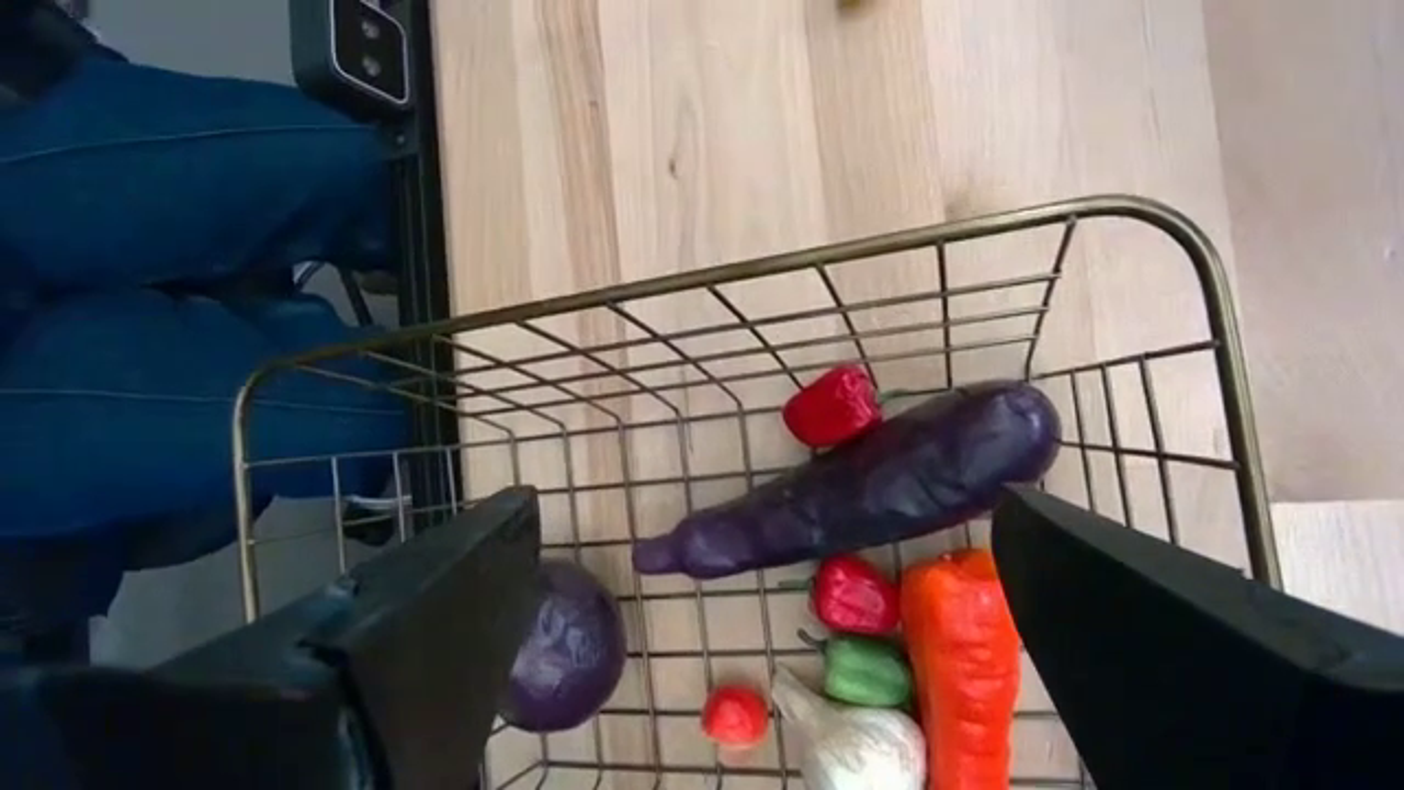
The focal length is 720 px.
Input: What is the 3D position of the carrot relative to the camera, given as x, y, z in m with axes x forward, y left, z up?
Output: (0.254, -0.092, -0.080)
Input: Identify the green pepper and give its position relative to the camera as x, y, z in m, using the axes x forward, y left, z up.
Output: (0.276, -0.064, -0.102)
